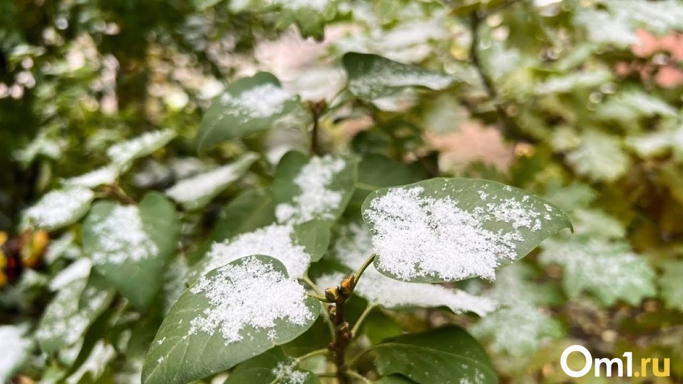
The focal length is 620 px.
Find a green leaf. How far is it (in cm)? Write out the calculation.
Location: (456, 229)
Opposite edges: (374, 233), (567, 220)
Size in pixels = sqrt((567 - 374)^2 + (233 - 220)^2) = 193 px
Actual size: about 6.5 cm
Depth = focal length * actual size / size in pixels = 620 * 6.5 / 193 = 20.9 cm
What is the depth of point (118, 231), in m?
0.279
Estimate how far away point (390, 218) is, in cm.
21.6
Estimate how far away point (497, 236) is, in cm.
20.3
